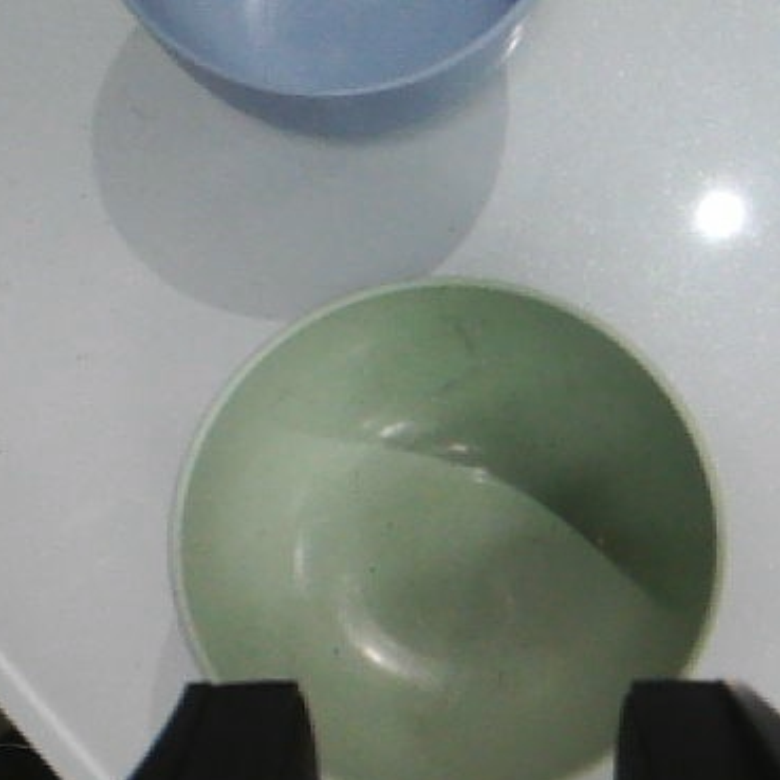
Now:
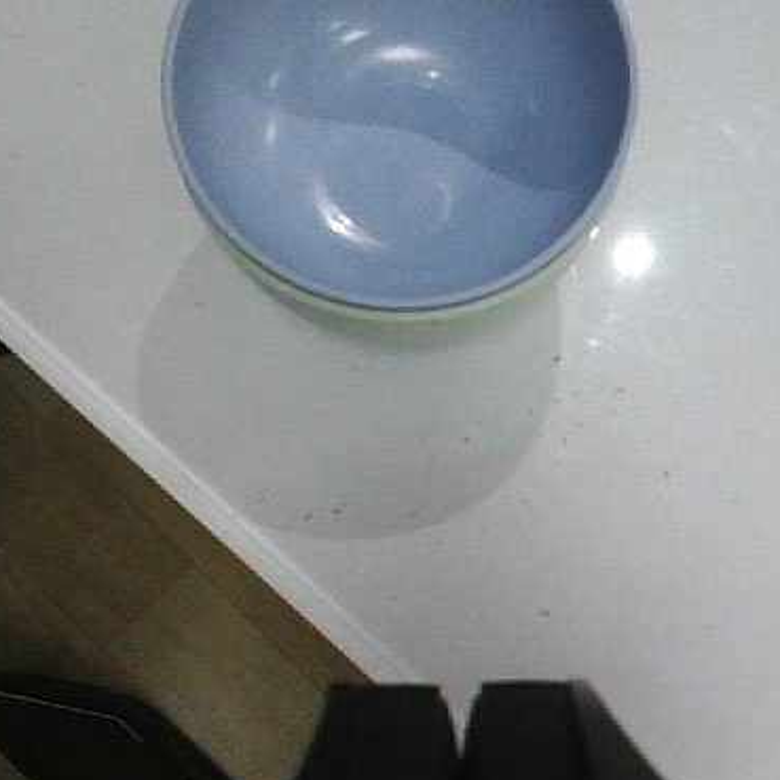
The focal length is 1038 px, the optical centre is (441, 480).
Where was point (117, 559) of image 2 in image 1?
hidden
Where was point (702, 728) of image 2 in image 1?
out of view
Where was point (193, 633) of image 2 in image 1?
hidden
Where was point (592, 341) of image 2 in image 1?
hidden
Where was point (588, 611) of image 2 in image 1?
out of view
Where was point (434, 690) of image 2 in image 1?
on the gripper
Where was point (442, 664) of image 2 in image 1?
out of view
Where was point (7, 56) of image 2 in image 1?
out of view
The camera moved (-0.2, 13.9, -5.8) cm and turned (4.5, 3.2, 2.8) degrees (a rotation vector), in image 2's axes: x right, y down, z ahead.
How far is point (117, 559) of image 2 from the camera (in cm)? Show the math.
In image 1: hidden, so can't triangulate
Estimated depth ≈ 113.8 cm
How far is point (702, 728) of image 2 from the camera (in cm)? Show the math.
In image 1: out of view, so can't triangulate
Estimated depth ≈ 31.1 cm
